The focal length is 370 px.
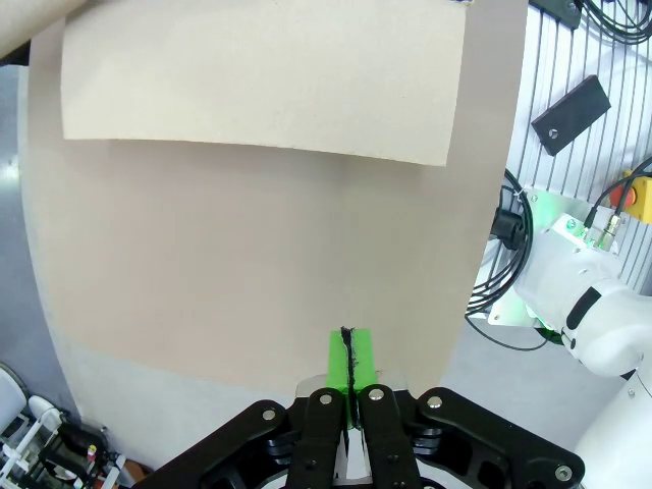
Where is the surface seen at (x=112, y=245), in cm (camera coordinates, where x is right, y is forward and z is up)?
(-26.6, 41.6, 0.3)

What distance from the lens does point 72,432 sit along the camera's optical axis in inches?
69.96

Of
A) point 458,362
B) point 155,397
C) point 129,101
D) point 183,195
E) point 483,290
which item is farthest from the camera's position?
point 155,397

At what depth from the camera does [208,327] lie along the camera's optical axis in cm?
45.2

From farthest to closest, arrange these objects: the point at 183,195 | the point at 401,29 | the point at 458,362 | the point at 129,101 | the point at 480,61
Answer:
1. the point at 458,362
2. the point at 183,195
3. the point at 480,61
4. the point at 129,101
5. the point at 401,29

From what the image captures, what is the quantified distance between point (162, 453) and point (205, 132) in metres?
2.279

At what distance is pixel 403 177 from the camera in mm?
367

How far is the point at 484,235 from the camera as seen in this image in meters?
0.384

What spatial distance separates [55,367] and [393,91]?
2.396m

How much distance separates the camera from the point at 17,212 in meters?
1.385

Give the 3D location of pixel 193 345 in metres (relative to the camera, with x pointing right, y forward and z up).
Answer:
(-0.175, 0.467, -0.133)

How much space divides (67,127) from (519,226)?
1.874ft

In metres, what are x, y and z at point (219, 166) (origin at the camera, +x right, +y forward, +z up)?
(-0.109, 0.373, 0.086)

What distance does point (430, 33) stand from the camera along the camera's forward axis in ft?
0.737

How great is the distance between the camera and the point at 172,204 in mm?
391

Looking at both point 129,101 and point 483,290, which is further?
point 483,290

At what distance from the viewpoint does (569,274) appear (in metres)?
0.414

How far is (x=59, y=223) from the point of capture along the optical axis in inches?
16.08

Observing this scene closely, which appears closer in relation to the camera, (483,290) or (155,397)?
(483,290)

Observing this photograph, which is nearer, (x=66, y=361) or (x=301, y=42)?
(x=301, y=42)

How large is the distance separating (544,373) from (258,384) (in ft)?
3.584

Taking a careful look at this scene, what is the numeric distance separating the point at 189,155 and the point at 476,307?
1.500ft

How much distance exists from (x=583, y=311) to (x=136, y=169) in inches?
21.54
